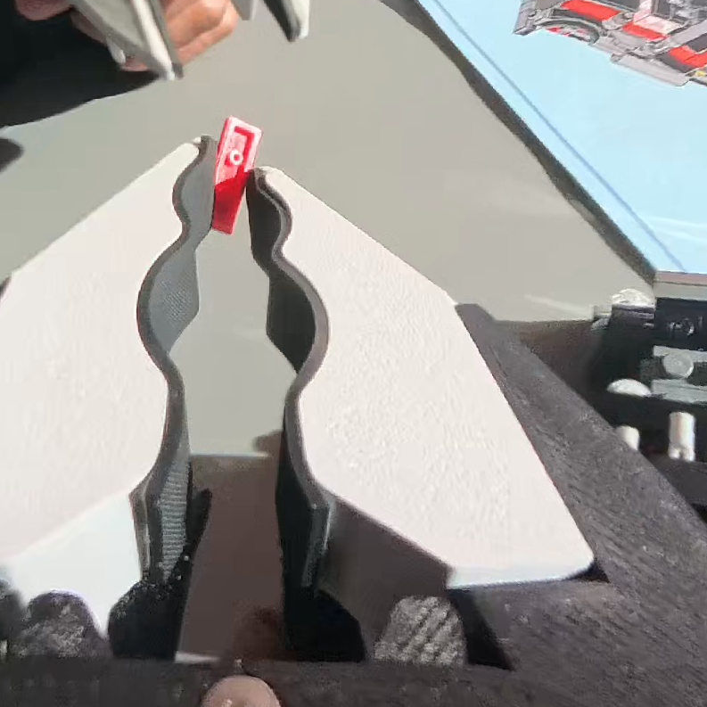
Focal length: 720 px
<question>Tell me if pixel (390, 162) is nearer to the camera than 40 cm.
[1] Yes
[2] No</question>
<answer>1</answer>
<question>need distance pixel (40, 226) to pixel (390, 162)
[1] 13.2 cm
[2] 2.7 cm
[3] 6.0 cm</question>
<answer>1</answer>
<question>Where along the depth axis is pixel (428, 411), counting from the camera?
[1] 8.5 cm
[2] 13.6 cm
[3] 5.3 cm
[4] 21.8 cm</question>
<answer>1</answer>
